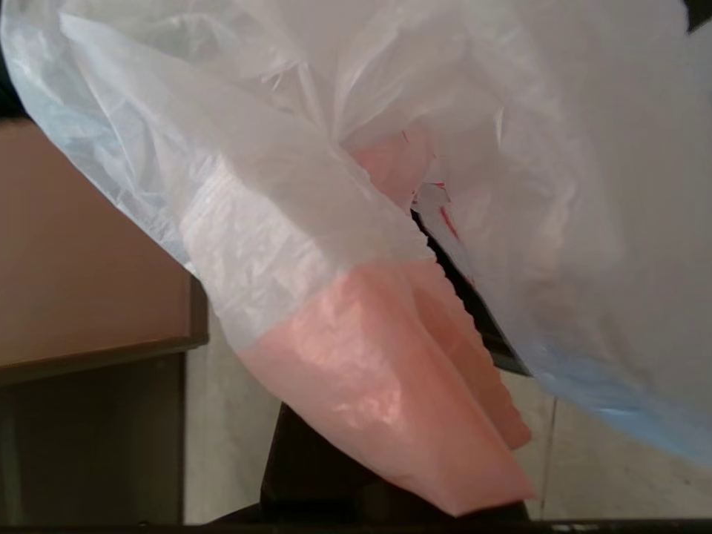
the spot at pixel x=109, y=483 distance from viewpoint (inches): 30.9
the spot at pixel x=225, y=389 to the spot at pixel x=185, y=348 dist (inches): 4.1
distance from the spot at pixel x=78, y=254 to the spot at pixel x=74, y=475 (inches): 14.3
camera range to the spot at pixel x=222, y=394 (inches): 32.3
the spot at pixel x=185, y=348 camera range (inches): 32.8
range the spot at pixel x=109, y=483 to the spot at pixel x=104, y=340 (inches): 10.2
